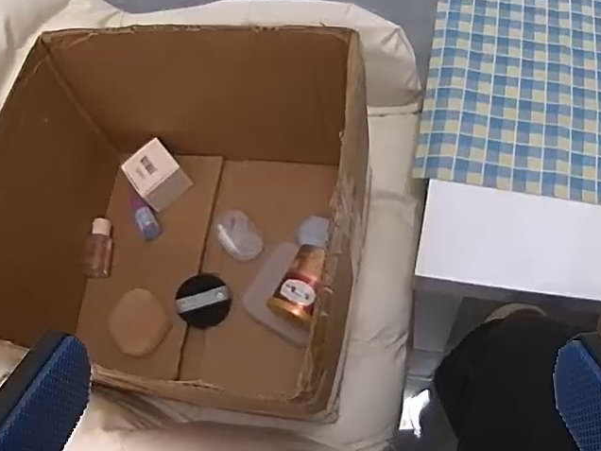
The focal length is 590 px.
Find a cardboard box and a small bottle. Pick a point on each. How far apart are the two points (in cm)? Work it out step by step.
Cardboard box: at (258, 113), depth ~ 55.3 cm
Small bottle: at (100, 242), depth ~ 60.3 cm
Gap across the image ~ 22.2 cm
Depth gap = 60.3 - 55.3 = 5.0 cm
Distance = sqrt(gap across the image**2 + depth gap**2) = sqrt(22.2**2 + 5.0**2) = 22.8 cm
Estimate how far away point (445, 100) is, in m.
0.60
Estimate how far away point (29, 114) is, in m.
0.50
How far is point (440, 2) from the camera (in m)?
0.67
